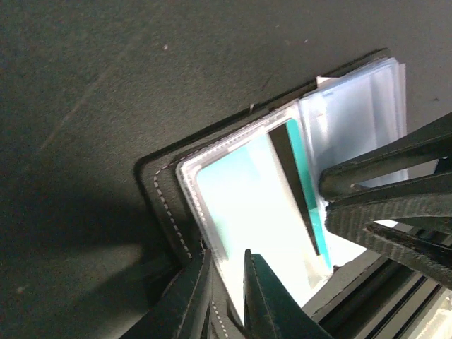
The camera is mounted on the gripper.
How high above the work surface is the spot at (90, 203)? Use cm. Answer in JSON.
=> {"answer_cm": 0.0}
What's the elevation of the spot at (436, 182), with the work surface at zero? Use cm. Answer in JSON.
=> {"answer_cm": 5.2}
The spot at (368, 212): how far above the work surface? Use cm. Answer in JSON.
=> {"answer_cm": 3.4}
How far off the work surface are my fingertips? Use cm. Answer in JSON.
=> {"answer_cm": 1.6}
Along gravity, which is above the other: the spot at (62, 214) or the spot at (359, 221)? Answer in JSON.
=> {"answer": "spot at (359, 221)"}
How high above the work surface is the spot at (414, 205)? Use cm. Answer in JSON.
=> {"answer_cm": 4.8}
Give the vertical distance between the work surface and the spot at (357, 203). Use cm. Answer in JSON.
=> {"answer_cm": 3.1}
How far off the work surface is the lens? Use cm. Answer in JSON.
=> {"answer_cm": 9.1}
